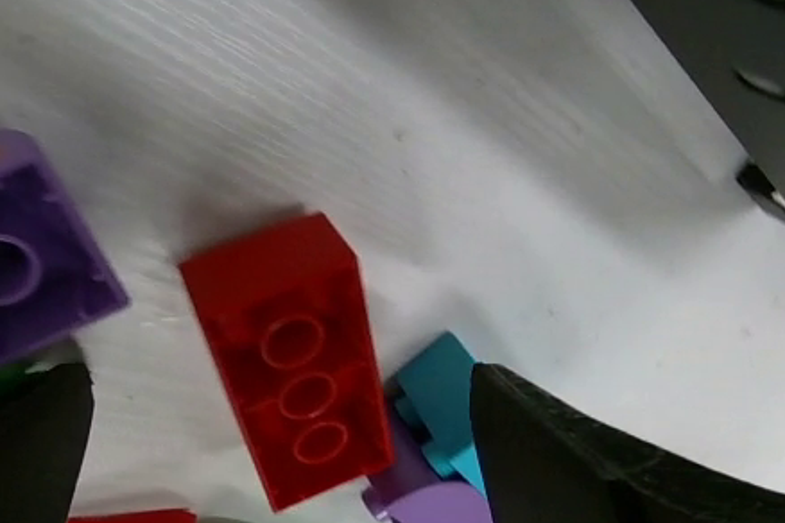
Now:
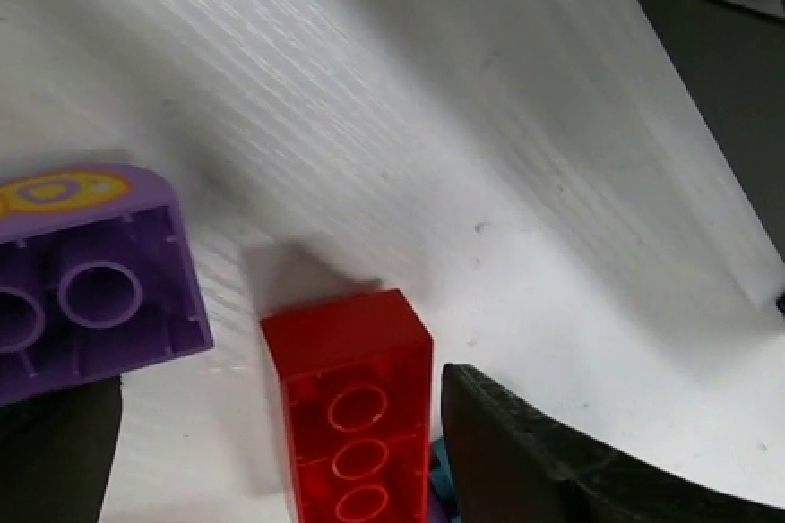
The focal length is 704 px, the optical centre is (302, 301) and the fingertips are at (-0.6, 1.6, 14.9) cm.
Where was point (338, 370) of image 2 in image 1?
[264, 305]
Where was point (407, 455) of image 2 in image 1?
[359, 386]
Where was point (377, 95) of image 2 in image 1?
[255, 1]
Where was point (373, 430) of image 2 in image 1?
[315, 363]
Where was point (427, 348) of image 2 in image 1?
[354, 268]
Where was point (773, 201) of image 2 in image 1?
[704, 62]
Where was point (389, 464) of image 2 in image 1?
[341, 397]
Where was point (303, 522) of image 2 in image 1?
[261, 468]
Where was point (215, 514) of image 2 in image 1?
[180, 474]
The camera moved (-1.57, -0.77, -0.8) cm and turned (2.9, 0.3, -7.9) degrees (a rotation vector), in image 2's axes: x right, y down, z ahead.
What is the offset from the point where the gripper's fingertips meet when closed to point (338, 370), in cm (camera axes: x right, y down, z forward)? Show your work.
Match in image 1: (264, 305)
Lens distortion: small
Without the rotation = (264, 305) rotated by (-2.9, -0.3, 7.9) degrees = (258, 335)
Parallax in x = 258 - 338 = -80 px
Pixels from centre = 258 - 302 = -44 px
Depth = (focal length * move right - pixels from centre * move ahead) / parallax = (704 * (-1.57) - (-44) * (-0.8)) / (-80) = (-1105.28 - 35.2) / (-80) = -1140.48 / (-80) = 14.3 cm
Right of the camera = (x - centre x) * depth / focal length = (338 - 302) * 14.3 / 704 = 0.7 cm
Down from the camera = (y - centre y) * depth / focal length = (370 - 301) * 14.3 / 704 = 1.4 cm
From the fingertips = (right, down, depth) - fingertips = (0.7, 1.4, 14.3) - (-0.6, 1.6, 14.9) = (1.3, -0.2, -0.6) cm
Between the fingers? yes
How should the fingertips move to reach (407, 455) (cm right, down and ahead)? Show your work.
Match in image 1: (359, 386)
Lens distortion: small
Without the rotation = (359, 386) rotated by (-2.9, -0.3, 7.9) degrees = (341, 429)
Parallax in x = 341 - 407 = -66 px
Pixels from centre = 341 - 302 = 39 px
Depth = (focal length * move right - pixels from centre * move ahead) / parallax = (704 * (-1.57) - 39 * (-0.8)) / (-66) = (-1105.28 - (-31.2)) / (-66) = -1074.08 / (-66) = 16.3 cm
Right of the camera = (x - centre x) * depth / focal length = (407 - 302) * 16.3 / 704 = 2.4 cm
Down from the camera = (y - centre y) * depth / focal length = (455 - 301) * 16.3 / 704 = 3.6 cm
From the fingertips = (right, down, depth) - fingertips = (2.4, 3.6, 16.3) - (-0.6, 1.6, 14.9) = (3.0, 2.0, 1.4) cm
Between the fingers? no
